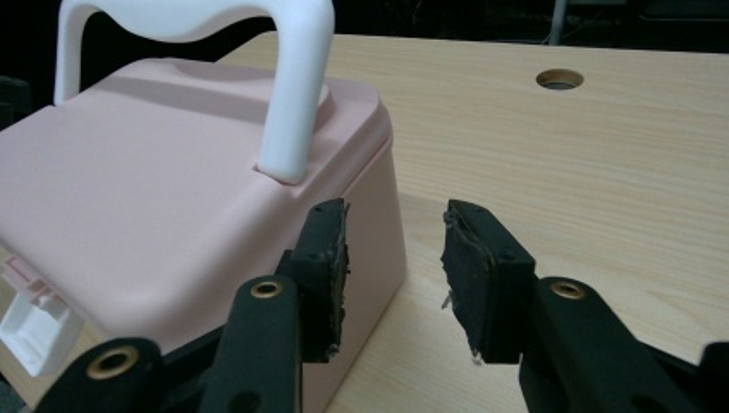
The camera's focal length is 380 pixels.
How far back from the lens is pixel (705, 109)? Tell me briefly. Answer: From the viewpoint of this photo, pixel (705, 109) is 34.5 centimetres away.
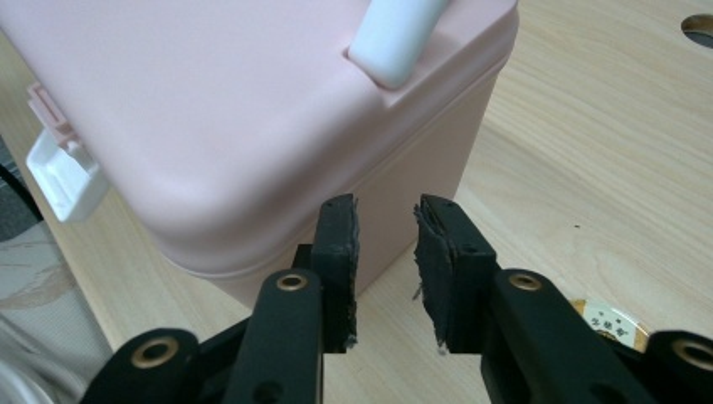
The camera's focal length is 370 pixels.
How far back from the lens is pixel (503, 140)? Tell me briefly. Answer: From the viewpoint of this photo, pixel (503, 140) is 27.6 centimetres away.
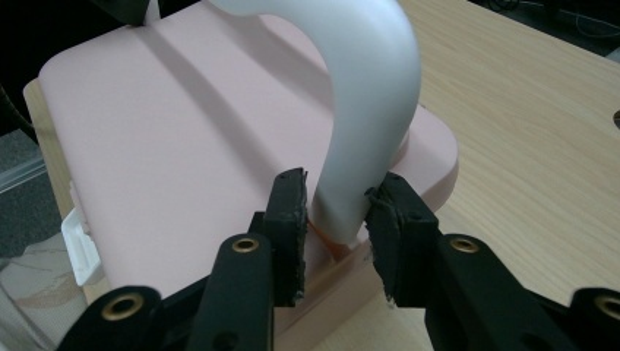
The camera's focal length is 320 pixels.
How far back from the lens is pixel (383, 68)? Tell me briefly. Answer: From the viewpoint of this photo, pixel (383, 68) is 6.7 centimetres away.
